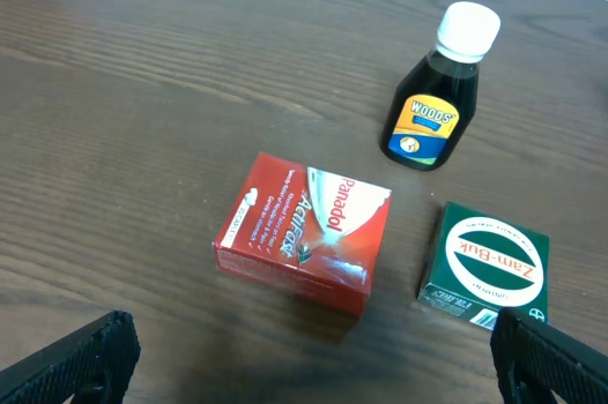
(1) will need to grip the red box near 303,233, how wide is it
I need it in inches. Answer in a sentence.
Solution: The red box near 303,233 is approximately 3.3 inches in width.
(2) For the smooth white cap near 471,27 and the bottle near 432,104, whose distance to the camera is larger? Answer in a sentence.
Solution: Measured from the camera, the farther of the smooth white cap near 471,27 and the bottle near 432,104 is the bottle.
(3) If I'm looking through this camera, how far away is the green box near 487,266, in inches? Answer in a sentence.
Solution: The camera sees the green box near 487,266 at a depth of 8.3 inches.
